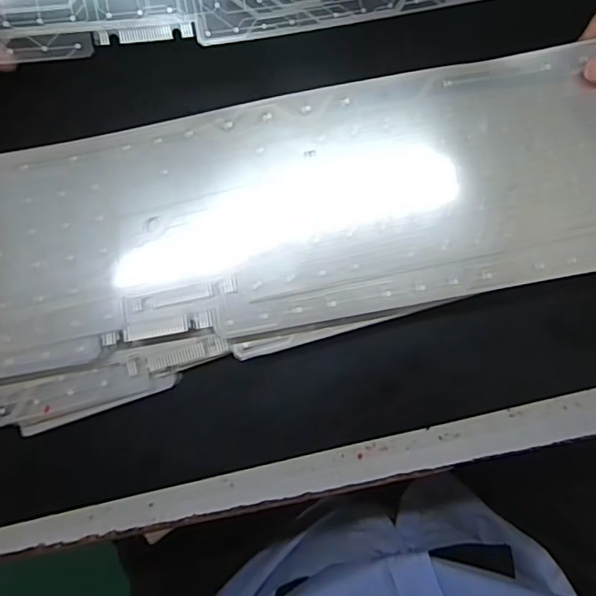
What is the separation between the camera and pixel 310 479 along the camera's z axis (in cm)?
32.6

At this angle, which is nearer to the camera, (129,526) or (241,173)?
(241,173)

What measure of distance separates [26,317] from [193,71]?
18.2cm

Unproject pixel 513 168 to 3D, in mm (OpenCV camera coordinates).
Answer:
(124, -75, 286)

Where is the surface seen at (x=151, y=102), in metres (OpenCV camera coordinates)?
(-0.098, -0.134, 0.348)

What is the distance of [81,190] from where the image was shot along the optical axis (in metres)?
0.305

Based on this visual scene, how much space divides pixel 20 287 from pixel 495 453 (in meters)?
0.284

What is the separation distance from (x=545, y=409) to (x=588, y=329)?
0.184 feet

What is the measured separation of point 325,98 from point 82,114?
17.0 cm

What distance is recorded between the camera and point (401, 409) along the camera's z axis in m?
0.321

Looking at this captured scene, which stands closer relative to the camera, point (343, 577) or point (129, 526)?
point (129, 526)

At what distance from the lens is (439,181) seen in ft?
0.934

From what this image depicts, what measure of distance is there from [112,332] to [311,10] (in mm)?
239

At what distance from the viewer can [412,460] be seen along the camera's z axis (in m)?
0.321

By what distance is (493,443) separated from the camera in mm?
320

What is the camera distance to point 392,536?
460 mm

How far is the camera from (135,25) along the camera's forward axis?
1.067 ft

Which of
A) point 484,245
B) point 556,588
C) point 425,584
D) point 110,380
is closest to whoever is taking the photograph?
point 484,245

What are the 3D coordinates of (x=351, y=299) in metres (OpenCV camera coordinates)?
(0.030, -0.002, 0.288)

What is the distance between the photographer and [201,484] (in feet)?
1.086

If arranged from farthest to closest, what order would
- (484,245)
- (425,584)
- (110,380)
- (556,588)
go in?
(556,588)
(425,584)
(110,380)
(484,245)

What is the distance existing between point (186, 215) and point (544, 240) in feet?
0.662
